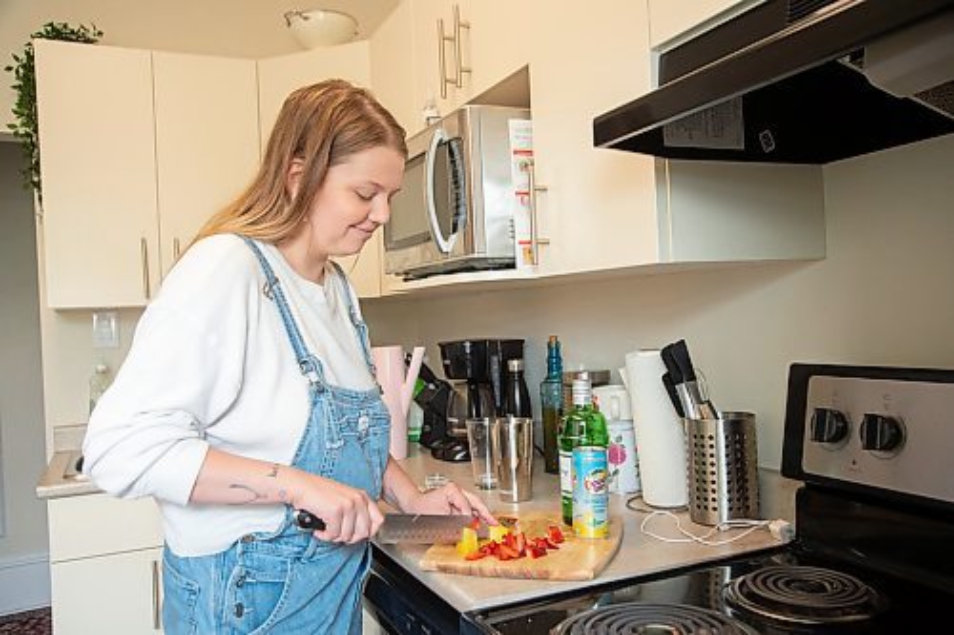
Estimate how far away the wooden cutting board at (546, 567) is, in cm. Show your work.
Opposite edges: (428, 548), (619, 548)
Physical size ≈ 27.0 cm
Size in the image = 619 − 428 = 191 px
Focal length ≈ 780 px
Distance = focal length × physical size / size in the image = 780 × 27.0 / 191 = 110.3 cm
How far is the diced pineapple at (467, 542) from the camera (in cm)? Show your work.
Opposite edges: (467, 526), (467, 557)
Physical size ≈ 4.6 cm
Size in the image = 557 − 526 = 31 px
Distance = focal length × physical size / size in the image = 780 × 4.6 / 31 = 115.7 cm
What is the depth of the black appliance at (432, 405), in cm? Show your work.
Opposite edges: (432, 371), (427, 448)
Physical size ≈ 22.4 cm
Size in the image = √((432 − 427)² + (448 − 371)²) = 77 px
Distance = focal length × physical size / size in the image = 780 × 22.4 / 77 = 226.9 cm
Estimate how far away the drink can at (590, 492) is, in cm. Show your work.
Opposite edges: (590, 446), (591, 538)
Physical size ≈ 14.4 cm
Size in the image = √((591 − 590)² + (538 − 446)²) = 92 px
Distance = focal length × physical size / size in the image = 780 × 14.4 / 92 = 122.1 cm
